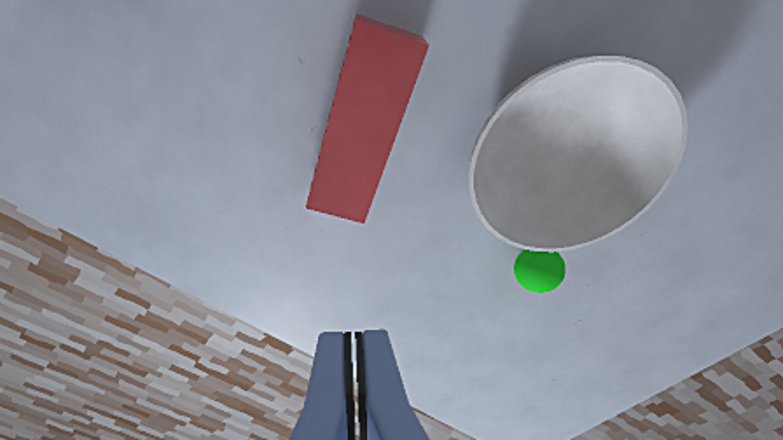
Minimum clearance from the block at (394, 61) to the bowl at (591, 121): 50 mm
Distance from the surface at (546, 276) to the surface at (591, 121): 119 mm
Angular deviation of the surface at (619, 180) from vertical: 40 deg
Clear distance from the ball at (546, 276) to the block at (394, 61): 136 mm
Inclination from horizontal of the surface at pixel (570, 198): 39 deg
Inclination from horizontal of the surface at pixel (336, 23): 0 deg
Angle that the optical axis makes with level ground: 59 deg
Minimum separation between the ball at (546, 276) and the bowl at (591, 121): 19 mm
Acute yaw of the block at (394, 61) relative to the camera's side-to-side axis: 71 deg
